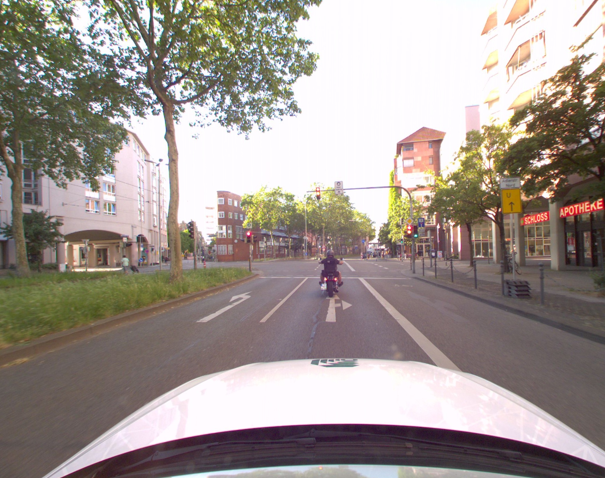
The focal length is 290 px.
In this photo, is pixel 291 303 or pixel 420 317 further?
pixel 291 303

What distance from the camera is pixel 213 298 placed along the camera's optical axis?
10108 millimetres

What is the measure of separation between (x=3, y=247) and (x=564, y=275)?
1922 inches

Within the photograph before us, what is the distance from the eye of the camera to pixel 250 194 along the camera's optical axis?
207 ft

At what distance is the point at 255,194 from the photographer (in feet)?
207

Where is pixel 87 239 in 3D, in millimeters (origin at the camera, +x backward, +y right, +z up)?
(-48110, -33000, -185)

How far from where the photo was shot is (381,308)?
7.23 m

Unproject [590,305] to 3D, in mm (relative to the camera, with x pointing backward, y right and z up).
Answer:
(-5896, 6645, -1505)

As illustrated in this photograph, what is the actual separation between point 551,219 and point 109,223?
49.9 m

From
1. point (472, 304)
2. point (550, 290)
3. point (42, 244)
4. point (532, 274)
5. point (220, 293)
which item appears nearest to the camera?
point (472, 304)

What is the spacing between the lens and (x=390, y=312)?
6823 mm

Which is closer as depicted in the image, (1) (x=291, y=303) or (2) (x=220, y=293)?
(1) (x=291, y=303)

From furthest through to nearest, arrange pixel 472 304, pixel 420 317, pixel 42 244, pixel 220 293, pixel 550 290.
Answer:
pixel 42 244
pixel 220 293
pixel 550 290
pixel 472 304
pixel 420 317

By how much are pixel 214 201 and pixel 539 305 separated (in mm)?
74613

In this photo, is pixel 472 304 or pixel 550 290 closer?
pixel 472 304

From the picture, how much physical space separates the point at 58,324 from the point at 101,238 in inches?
1917

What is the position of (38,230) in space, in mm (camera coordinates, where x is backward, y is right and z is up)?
(-30073, -24899, 760)

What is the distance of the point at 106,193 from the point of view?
43355mm

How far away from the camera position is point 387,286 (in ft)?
38.1

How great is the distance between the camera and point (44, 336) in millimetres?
5387

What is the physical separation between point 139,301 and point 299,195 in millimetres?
66476

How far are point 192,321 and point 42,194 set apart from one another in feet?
131

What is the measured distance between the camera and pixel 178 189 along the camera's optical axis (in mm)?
12392
